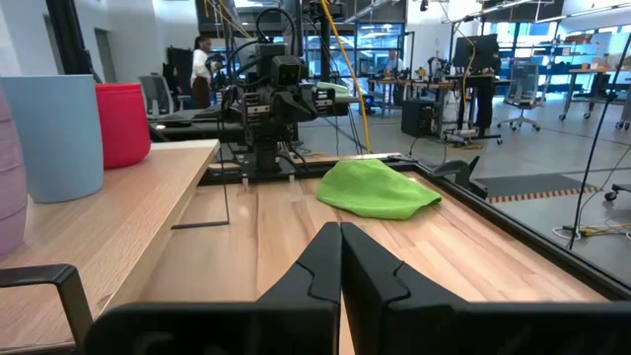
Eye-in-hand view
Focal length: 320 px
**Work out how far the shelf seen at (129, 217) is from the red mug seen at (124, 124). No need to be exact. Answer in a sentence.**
I get 6 in.

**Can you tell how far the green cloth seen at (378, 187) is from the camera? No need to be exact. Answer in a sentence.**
The depth is 26 in.

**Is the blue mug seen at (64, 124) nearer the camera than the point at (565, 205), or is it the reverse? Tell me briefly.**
The blue mug seen at (64, 124), I think.

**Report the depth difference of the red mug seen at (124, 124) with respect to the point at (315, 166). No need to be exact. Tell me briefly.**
Something like -18 in.

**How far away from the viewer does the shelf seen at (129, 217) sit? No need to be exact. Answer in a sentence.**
I'd estimate 9 in.

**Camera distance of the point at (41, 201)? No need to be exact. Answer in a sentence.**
It's roughly 10 in from the lens.

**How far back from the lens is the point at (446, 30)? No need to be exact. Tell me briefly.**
Estimated at 206 in.

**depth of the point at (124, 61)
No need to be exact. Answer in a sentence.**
I'd say 190 in.

